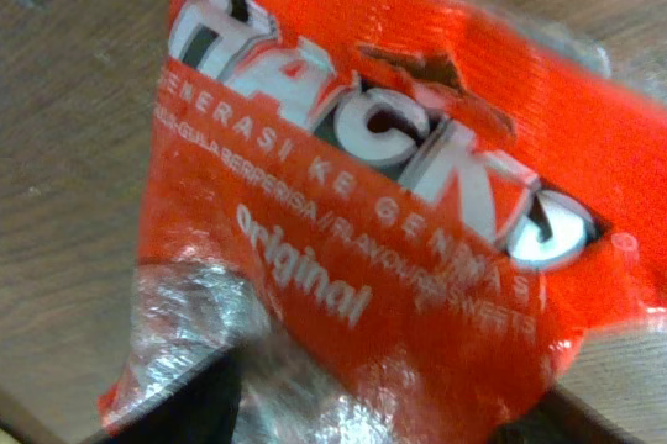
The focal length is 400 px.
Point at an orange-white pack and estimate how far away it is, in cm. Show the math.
Pixel: (458, 204)
Opposite edges: (333, 379), (523, 38)
Size in the image = √((523 − 333)² + (379 − 38)²) = 390 px
True size ≈ 7.3 cm
Distance = focal length × true size ÷ size in the image = 400 × 7.3 ÷ 390 = 7.5 cm
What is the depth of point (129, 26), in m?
0.10
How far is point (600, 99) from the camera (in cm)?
7.5
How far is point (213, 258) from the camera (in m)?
0.08
